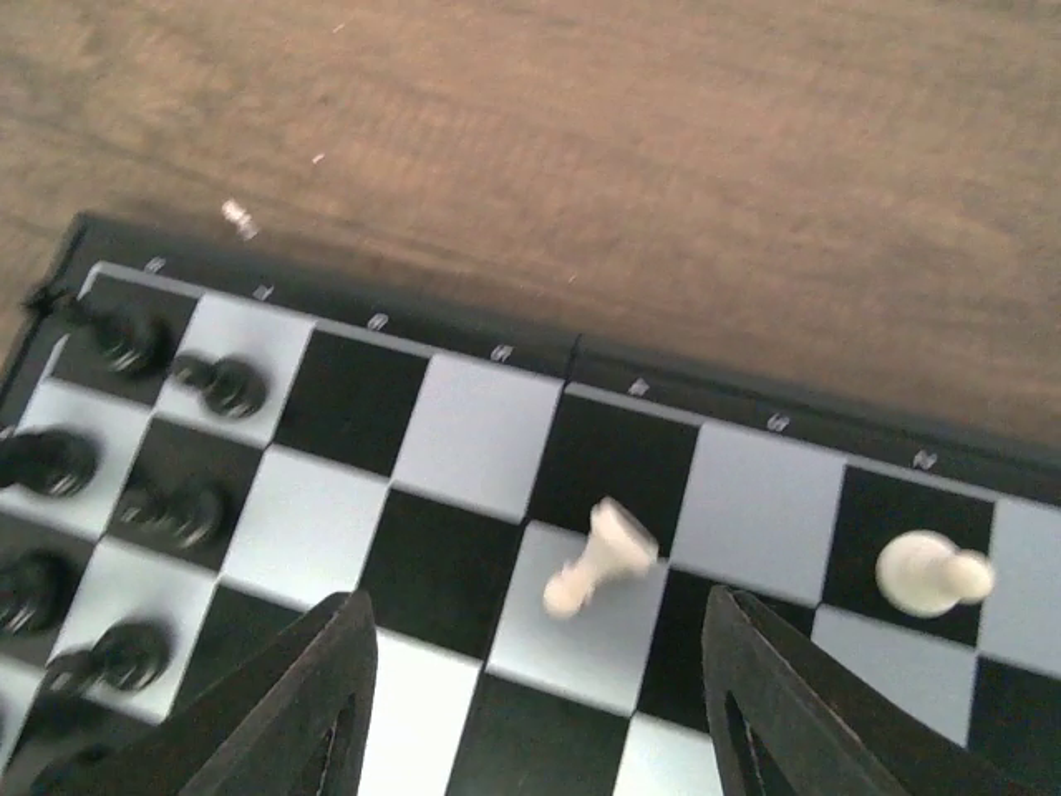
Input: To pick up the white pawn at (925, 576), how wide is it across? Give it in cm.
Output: 2.0 cm, roughly.
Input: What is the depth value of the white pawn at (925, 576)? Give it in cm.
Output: Its depth is about 12.4 cm.
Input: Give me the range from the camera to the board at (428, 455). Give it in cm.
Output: The camera is 14.9 cm from the board at (428, 455).
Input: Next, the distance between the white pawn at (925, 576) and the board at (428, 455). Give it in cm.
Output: It comes to 10.5 cm.
